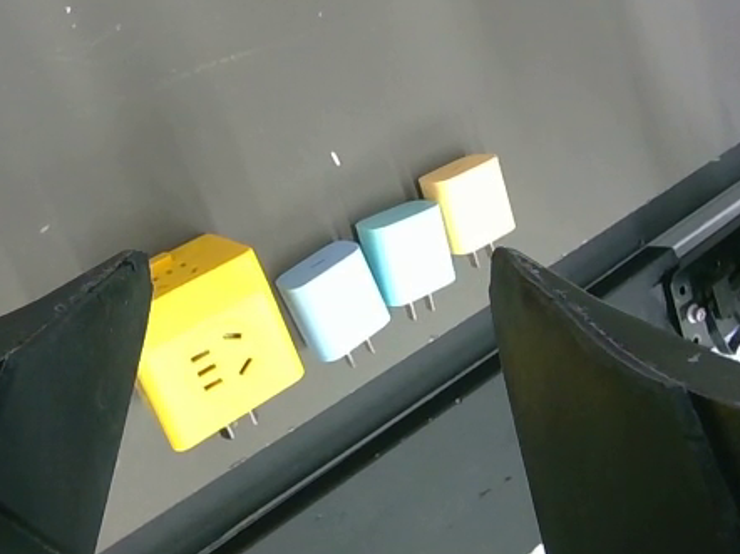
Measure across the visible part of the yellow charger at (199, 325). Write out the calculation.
True span ≈ 7.5 cm
Opposite edges: (164, 254), (245, 416)
Span in the image = √((245 − 164)² + (416 − 254)²) = 181 px
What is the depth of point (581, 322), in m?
0.100
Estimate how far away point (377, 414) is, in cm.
36.6
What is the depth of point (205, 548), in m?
0.324
